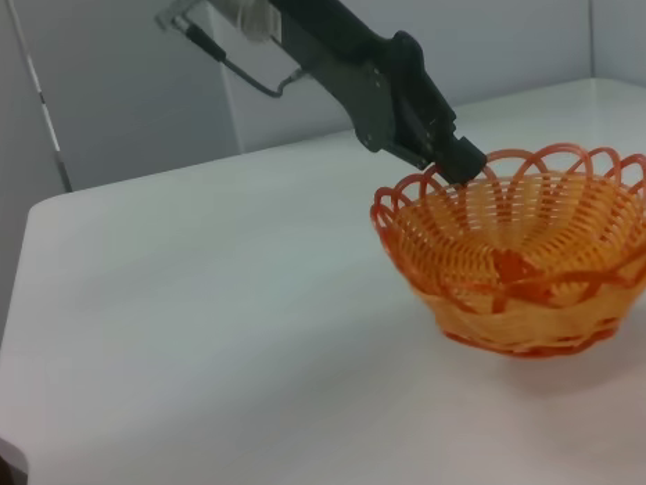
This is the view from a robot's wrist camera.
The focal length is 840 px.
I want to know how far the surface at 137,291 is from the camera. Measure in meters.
0.546
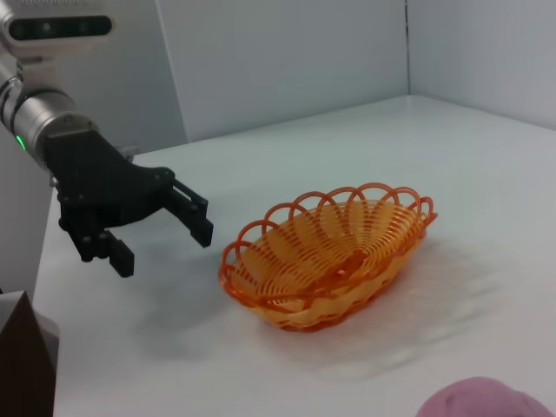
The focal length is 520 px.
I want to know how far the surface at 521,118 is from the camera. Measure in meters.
0.672
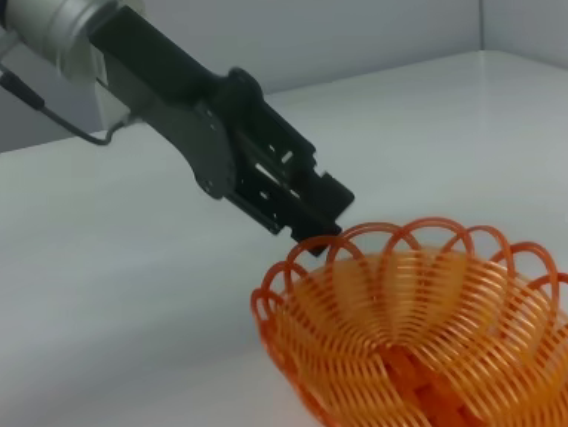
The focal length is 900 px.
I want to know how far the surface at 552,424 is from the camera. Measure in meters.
0.313
